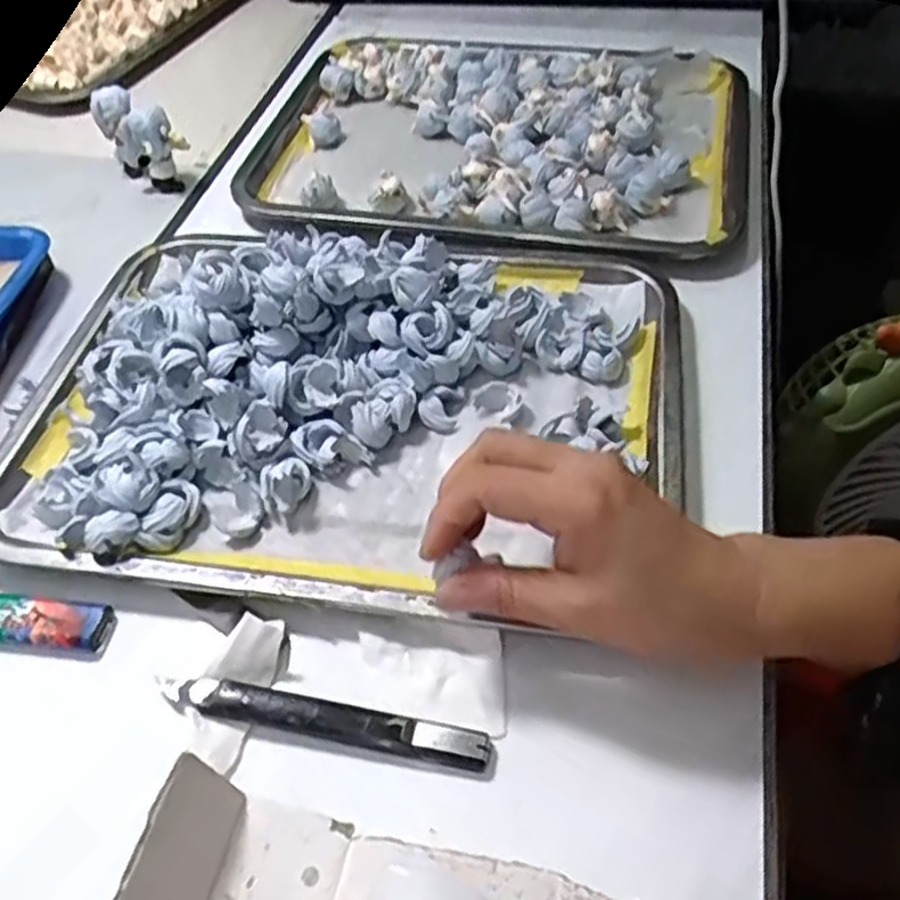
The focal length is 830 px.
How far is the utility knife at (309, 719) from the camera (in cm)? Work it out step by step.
Edge pixels: (162, 686), (493, 757)
True size parallel to the image plane ≈ 13.8 cm
Apparent size = √((493 - 162)² + (757 - 686)²) = 339 px
Distance = focal length × true size / apparent size = 830 × 13.8 / 339 = 33.8 cm
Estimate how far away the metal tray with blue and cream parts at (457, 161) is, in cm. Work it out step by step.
Edge pixels: (235, 174), (747, 213)
True size parallel to the image plane ≈ 35.9 cm
Apparent size = √((747 - 235)² + (213 - 174)²) = 513 px
Distance = focal length × true size / apparent size = 830 × 35.9 / 513 = 58.1 cm
